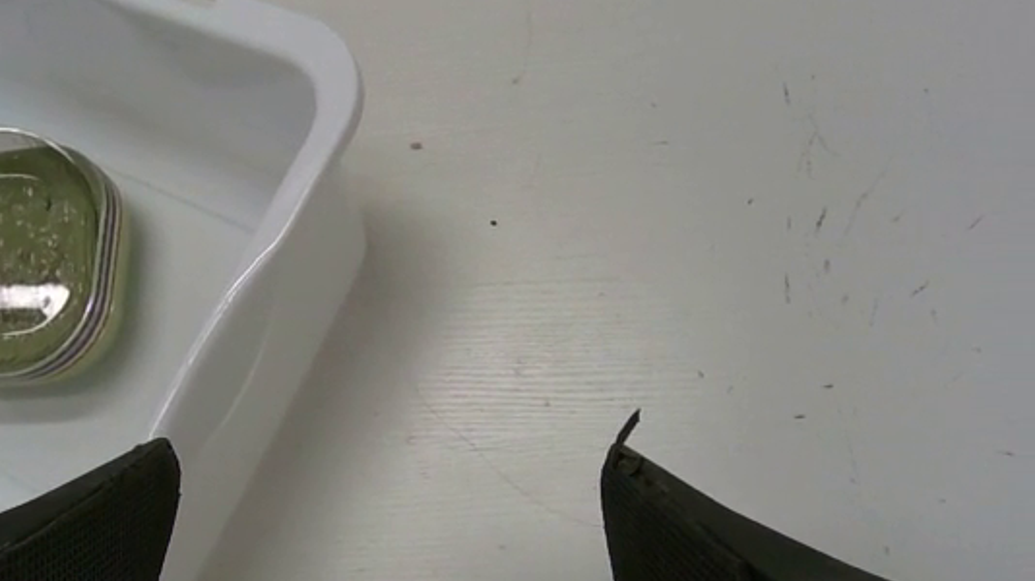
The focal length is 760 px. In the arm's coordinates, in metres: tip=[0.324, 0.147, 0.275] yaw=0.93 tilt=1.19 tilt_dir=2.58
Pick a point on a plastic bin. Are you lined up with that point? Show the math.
Plastic bin: at (307, 64)
Going straight down, the gripper lands at: (513, 551)
Gap right in the image: about -0.066 m
Gap up in the image: about 0.190 m
Image right, in the arm's axes = (cos(yaw), sin(yaw)) = (cos(0.93), sin(0.93)) = (0.598, 0.802)
Image up, in the arm's axes = (-sin(yaw), cos(yaw)) = (-0.802, 0.598)
Move = gap right * image right + gap up * image up = -0.066 * (0.598, 0.802) + 0.190 * (-0.802, 0.598) = (-0.192, 0.061) m
Target = tip + move = (0.324, 0.147) + (-0.192, 0.061) = (0.132, 0.208) m
Distance to move = sqrt((-0.192)^2 + 0.061^2) = 0.201 m
Lined up (within 0.02 m)? 0.201 >= 0.02, so no
